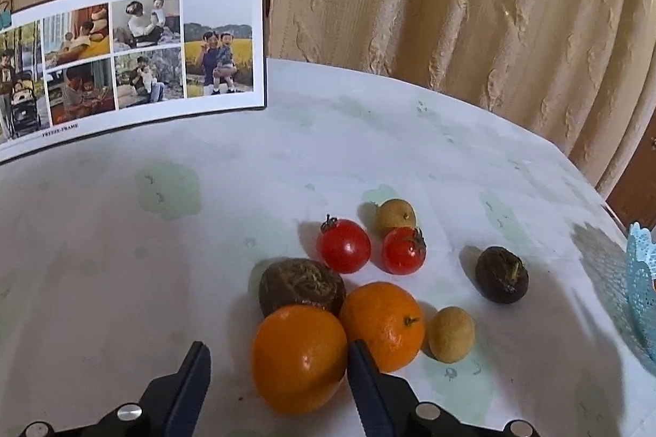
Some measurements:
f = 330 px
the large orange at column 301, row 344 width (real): 1.3 inches
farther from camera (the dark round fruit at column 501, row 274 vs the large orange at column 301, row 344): the dark round fruit
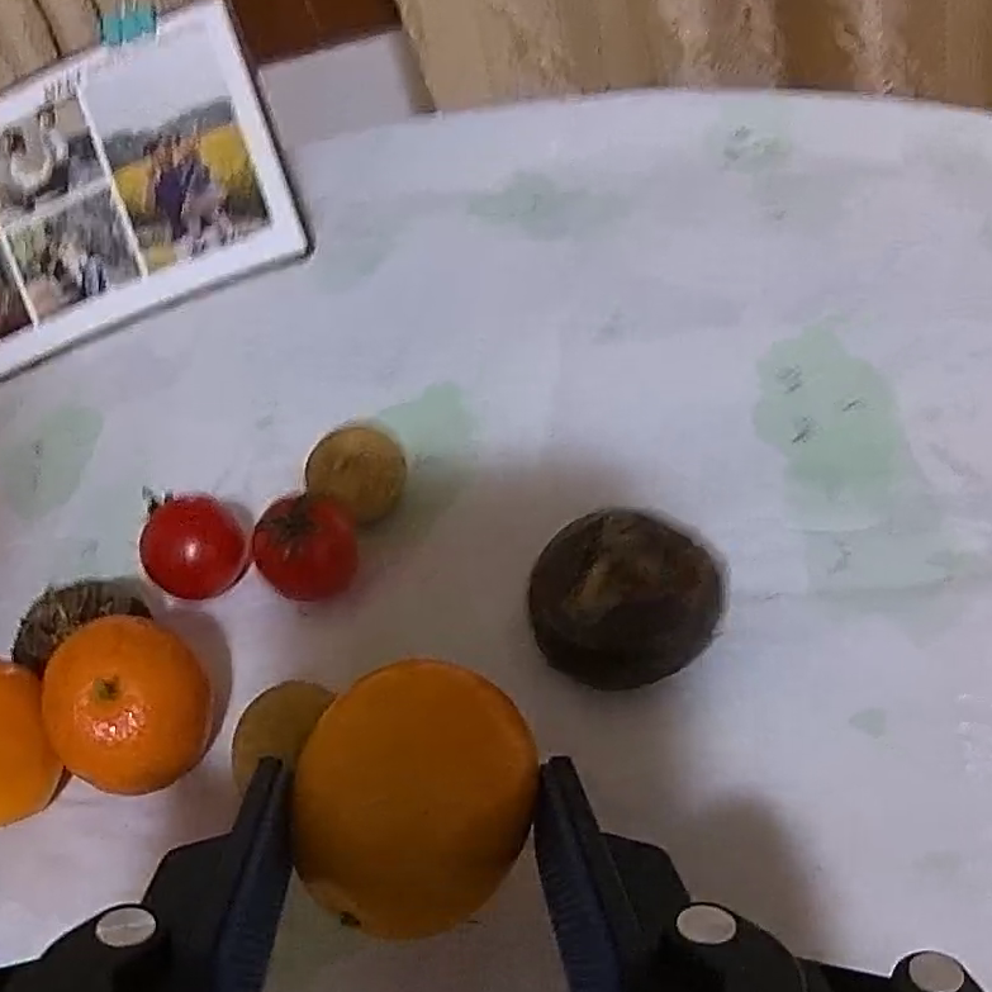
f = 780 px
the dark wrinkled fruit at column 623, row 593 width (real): 1.5 inches
